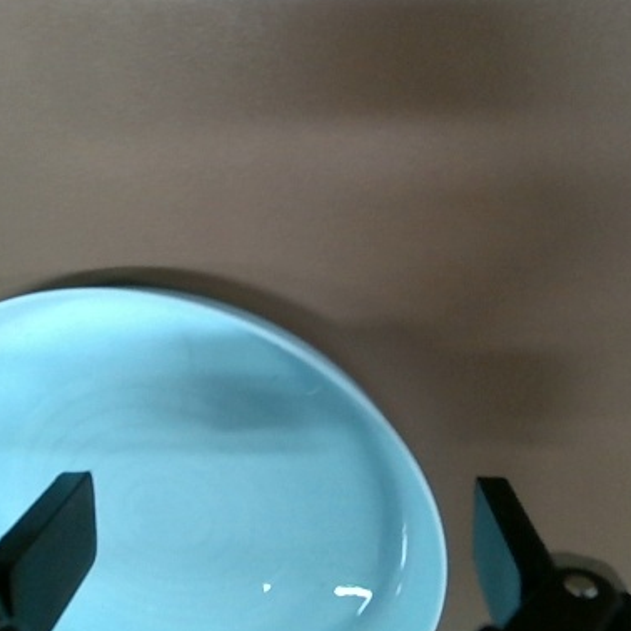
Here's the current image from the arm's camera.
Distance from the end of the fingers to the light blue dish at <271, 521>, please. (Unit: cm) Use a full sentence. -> The distance from the fingertips to the light blue dish at <271, 521> is 6 cm.
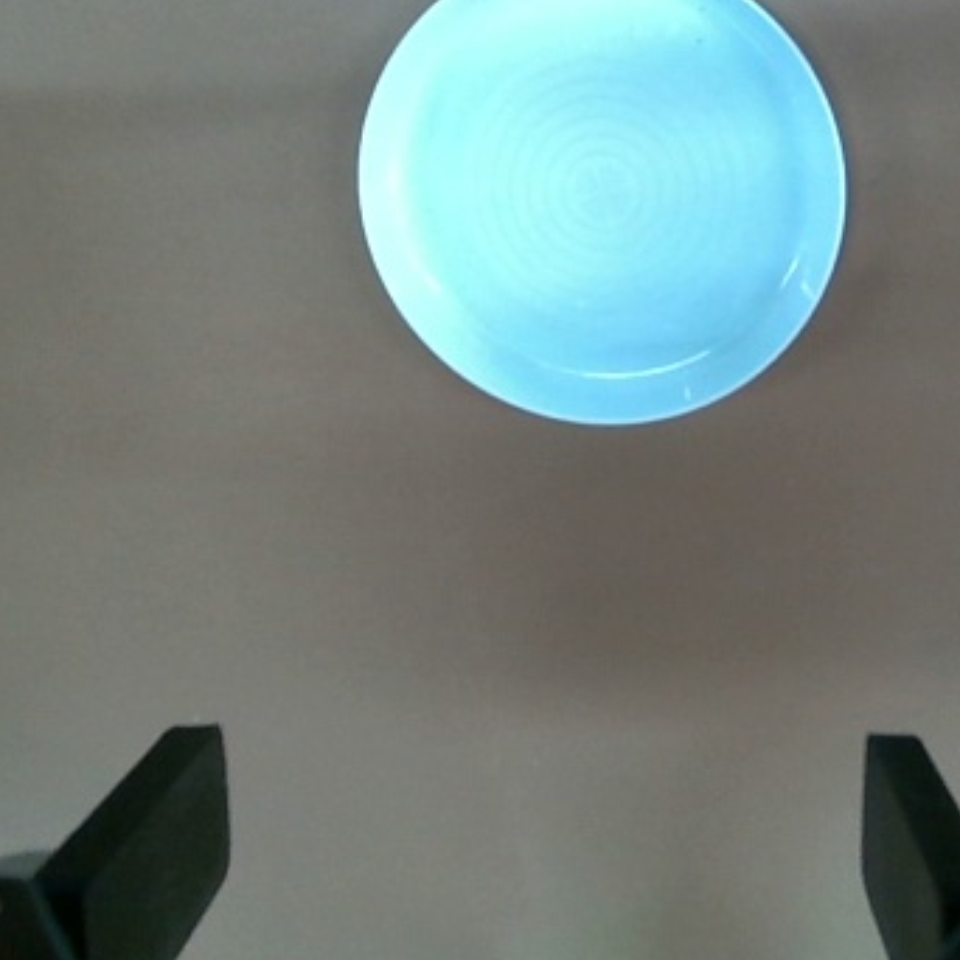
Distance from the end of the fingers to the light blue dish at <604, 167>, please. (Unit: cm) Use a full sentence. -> The distance from the fingertips to the light blue dish at <604, 167> is 29 cm.
